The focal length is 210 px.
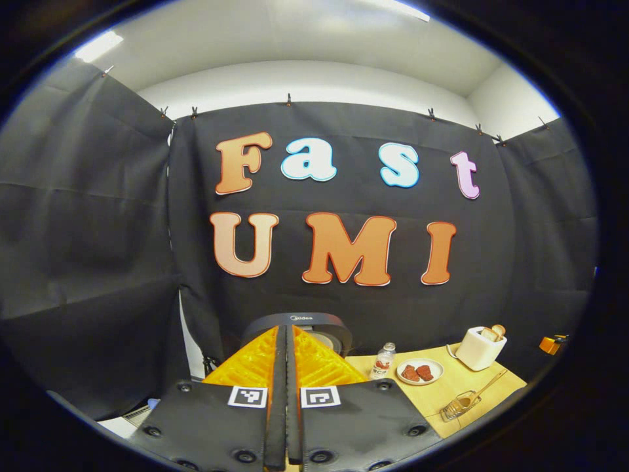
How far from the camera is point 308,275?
76.0 cm

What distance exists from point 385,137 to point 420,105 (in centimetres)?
46.3

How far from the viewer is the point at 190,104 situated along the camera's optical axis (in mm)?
791

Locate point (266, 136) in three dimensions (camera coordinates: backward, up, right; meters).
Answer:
(-0.784, 0.483, -0.188)

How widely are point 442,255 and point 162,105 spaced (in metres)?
1.752

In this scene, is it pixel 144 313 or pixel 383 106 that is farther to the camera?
pixel 383 106

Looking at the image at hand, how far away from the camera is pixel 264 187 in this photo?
0.773 m

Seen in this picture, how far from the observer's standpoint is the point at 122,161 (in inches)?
18.84

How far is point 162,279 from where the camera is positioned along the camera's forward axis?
0.674 meters

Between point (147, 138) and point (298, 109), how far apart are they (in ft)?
2.308

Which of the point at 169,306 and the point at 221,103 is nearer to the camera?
the point at 169,306

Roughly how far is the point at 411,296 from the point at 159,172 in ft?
4.096

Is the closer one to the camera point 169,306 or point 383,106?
point 169,306

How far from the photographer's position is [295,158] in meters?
0.780

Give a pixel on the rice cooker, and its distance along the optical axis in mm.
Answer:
(321,324), 285 mm

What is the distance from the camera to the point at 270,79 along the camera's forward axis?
31.89 inches

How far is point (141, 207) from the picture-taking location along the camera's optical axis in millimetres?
598

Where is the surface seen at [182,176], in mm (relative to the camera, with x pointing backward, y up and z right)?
(-773, 316, -587)
